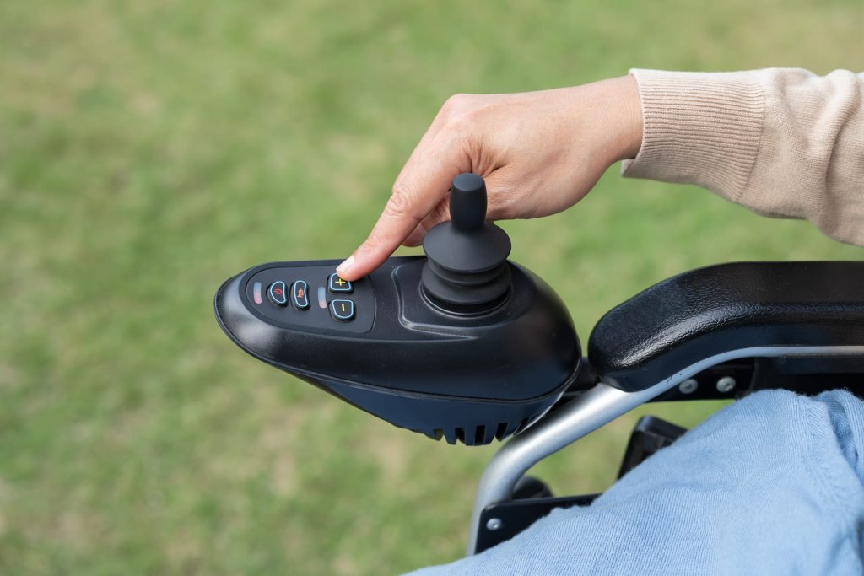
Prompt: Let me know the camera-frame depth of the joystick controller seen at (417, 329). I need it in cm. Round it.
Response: about 64 cm

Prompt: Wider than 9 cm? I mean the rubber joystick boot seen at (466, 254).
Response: no

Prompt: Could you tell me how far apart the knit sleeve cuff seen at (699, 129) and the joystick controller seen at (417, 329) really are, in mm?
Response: about 202 mm

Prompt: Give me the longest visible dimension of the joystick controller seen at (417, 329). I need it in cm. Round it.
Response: about 18 cm

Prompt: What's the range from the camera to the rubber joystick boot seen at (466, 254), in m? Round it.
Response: about 0.63 m

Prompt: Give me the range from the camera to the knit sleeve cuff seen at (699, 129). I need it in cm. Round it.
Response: about 72 cm

